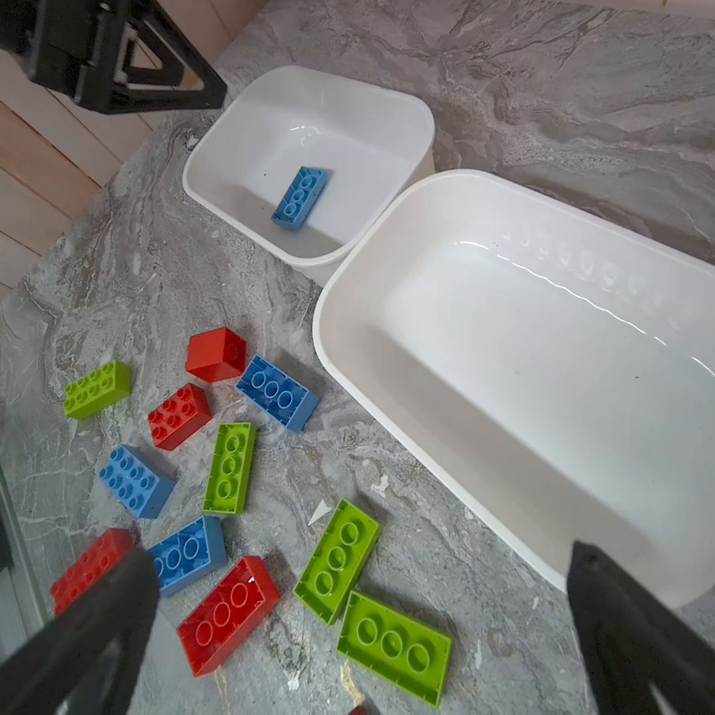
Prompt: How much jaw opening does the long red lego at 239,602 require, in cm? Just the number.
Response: 3.9

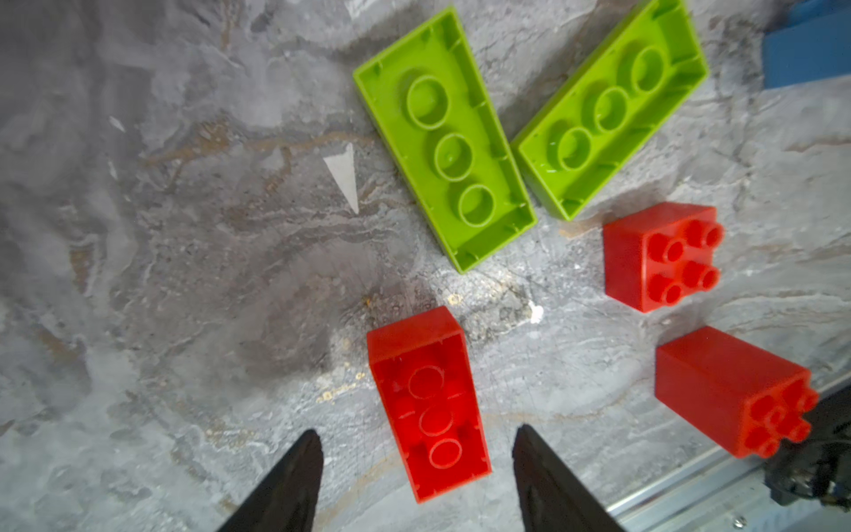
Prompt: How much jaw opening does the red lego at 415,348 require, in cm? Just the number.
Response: 3.1

